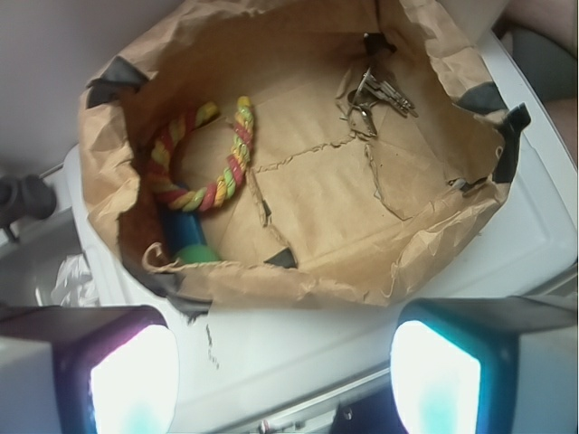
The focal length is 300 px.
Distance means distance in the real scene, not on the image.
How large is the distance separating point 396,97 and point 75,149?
1.052 ft

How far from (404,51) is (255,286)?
0.223 m

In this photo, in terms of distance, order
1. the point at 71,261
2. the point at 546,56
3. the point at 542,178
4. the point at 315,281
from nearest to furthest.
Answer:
the point at 315,281, the point at 542,178, the point at 71,261, the point at 546,56

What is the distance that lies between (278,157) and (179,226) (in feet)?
0.344

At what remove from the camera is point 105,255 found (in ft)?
0.906

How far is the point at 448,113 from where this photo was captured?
239 millimetres

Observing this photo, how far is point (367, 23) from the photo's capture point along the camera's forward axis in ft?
0.688

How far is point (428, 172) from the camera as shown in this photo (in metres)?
0.252

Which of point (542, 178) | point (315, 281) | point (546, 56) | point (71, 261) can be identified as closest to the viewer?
point (315, 281)

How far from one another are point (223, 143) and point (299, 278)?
18.3 centimetres

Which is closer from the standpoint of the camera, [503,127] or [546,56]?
[503,127]

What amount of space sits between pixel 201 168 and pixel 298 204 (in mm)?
94

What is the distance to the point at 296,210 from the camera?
0.850ft

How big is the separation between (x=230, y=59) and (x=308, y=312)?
0.225 metres

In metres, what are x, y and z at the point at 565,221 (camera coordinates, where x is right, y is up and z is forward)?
(0.245, 0.000, 0.227)

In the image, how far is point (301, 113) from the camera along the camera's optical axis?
0.273 metres

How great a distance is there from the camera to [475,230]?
139 millimetres

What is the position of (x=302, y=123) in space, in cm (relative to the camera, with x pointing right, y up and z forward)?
(2.5, 9.0, 27.2)

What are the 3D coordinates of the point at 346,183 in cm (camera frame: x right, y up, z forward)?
(6.2, 3.3, 25.9)

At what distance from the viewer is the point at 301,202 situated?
260 millimetres

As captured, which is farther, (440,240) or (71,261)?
(71,261)

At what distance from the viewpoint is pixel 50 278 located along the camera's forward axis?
287 millimetres

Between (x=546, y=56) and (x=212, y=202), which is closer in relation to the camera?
(x=212, y=202)
